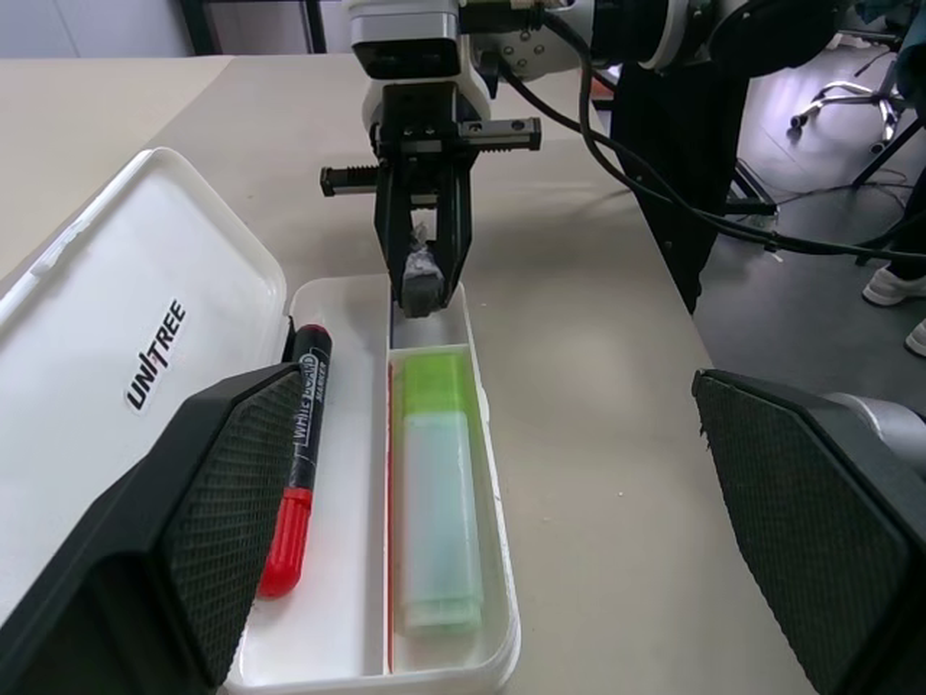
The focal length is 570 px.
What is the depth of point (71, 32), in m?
0.84
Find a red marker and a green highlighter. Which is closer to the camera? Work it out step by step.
Red marker: at (313, 340), depth ≈ 26.2 cm
Green highlighter: at (439, 575), depth ≈ 18.9 cm
Compare the depths: 18.9 < 26.2
Answer: green highlighter
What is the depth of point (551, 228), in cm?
36.4
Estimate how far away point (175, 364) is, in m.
0.20
